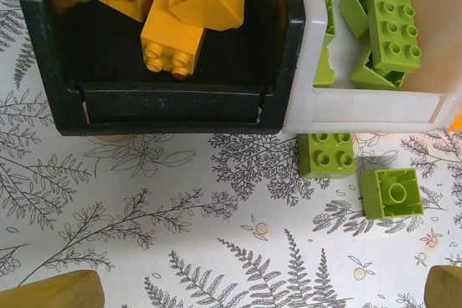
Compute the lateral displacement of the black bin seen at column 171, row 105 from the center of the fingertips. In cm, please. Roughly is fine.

5 to the left

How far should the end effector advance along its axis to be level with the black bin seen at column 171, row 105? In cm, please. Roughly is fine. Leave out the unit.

10

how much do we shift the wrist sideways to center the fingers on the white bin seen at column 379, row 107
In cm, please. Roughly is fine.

7 to the right

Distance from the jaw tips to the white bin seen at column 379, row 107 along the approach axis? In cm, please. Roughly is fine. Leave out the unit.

13

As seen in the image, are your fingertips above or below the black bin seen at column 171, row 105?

below

